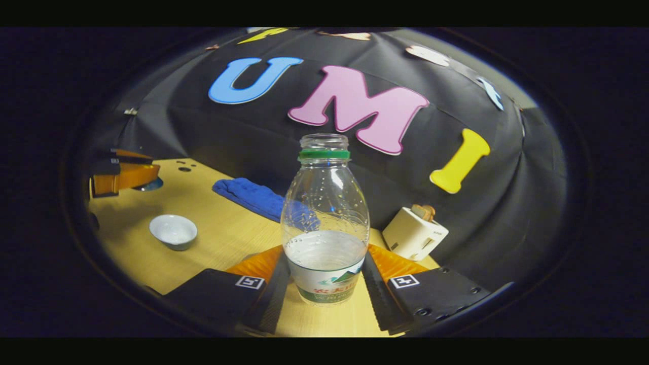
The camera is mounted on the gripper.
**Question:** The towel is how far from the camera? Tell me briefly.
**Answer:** 48.8 centimetres, roughly.

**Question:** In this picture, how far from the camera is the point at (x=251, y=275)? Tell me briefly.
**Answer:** 8.7 centimetres, roughly.

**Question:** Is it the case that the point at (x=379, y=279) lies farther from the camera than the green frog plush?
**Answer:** No green frog plush in view, so I can't say.

